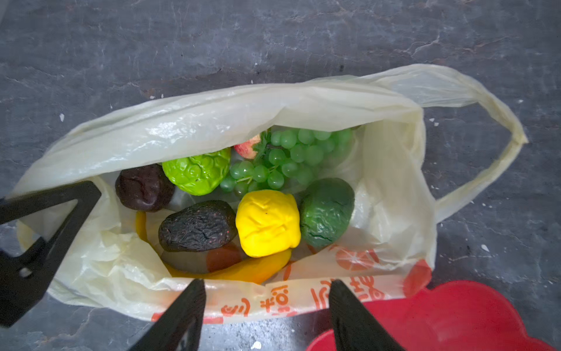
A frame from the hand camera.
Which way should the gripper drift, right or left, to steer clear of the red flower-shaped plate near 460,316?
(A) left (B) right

A

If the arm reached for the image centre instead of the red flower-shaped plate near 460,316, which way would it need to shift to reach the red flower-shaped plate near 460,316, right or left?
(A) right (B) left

A

